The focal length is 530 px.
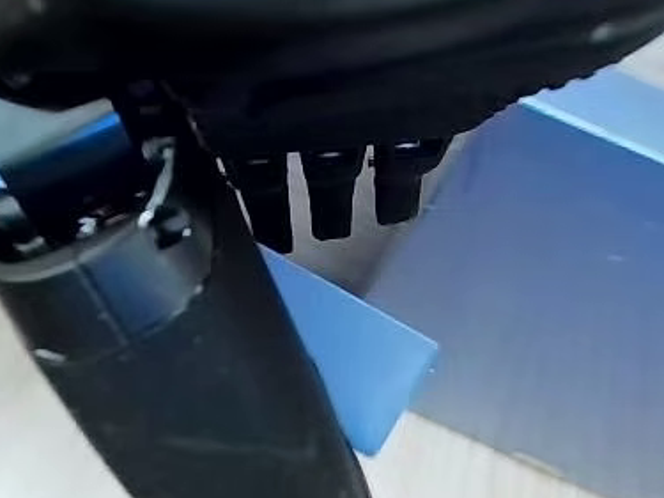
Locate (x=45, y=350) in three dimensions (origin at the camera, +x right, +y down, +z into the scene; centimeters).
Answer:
(-3.5, 1.2, 6.0)

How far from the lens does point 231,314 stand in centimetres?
6.8

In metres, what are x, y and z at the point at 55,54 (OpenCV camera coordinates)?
(-0.026, -0.018, 0.050)

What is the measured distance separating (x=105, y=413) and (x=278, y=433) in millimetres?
25

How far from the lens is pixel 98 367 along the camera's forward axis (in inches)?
2.44

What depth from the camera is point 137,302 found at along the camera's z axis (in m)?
0.06

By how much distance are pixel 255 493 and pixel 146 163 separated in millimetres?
52

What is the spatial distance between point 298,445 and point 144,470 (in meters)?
0.02

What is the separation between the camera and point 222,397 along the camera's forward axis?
70 millimetres

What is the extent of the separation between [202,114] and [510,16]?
0.107 feet

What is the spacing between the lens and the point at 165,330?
63mm

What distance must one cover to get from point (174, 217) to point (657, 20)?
1.94 inches

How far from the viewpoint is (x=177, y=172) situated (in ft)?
0.20

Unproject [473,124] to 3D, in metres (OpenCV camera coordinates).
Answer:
(0.017, -0.015, 0.072)

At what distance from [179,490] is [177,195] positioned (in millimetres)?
44

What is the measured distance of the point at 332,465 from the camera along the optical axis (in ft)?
0.28

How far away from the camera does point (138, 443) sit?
69 millimetres

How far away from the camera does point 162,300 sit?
0.06 metres
